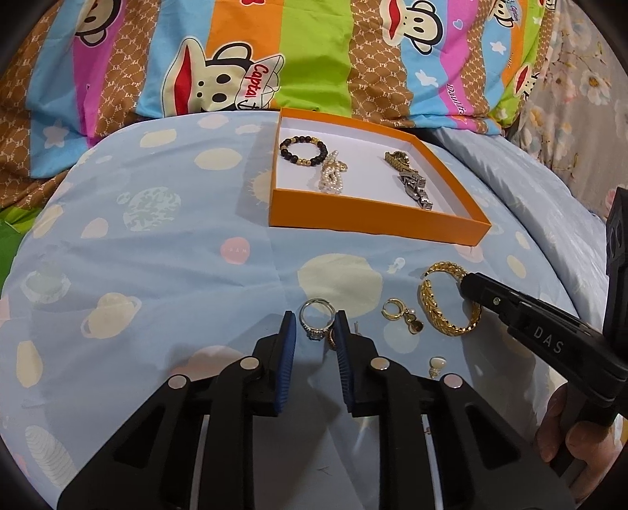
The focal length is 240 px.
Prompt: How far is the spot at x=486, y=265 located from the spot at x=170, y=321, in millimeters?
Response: Around 268 millimeters.

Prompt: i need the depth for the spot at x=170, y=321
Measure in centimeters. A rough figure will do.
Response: Around 11 centimeters.

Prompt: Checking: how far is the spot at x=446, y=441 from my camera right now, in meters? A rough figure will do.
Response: Around 0.05 meters.

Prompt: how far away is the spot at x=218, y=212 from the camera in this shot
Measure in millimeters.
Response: Around 172 millimeters.

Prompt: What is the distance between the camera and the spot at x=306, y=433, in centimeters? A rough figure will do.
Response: Around 9 centimeters.

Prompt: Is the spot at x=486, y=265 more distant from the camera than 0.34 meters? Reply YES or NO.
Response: NO.

